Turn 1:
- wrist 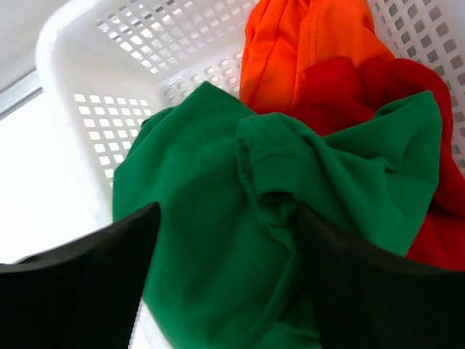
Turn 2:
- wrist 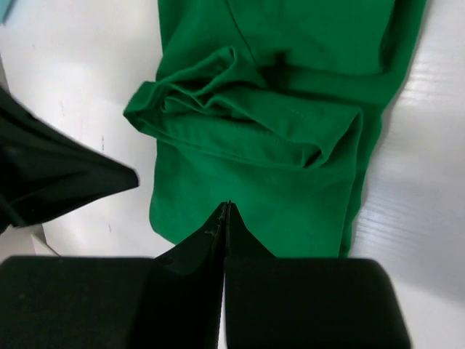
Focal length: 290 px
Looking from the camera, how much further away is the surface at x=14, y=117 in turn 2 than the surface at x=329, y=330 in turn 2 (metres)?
0.152 metres
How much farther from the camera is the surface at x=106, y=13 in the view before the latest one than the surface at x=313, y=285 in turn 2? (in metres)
0.175 metres
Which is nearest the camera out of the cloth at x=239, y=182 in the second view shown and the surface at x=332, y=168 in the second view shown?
the surface at x=332, y=168 in the second view shown
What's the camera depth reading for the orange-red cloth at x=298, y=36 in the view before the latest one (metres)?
0.220 metres
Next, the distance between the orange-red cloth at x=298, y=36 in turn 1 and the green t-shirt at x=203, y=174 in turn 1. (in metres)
0.141 metres
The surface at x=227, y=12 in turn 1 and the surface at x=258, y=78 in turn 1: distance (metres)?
0.075 metres
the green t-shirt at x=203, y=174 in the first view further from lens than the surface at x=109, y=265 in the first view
yes
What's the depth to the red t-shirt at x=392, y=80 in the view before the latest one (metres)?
0.195 metres
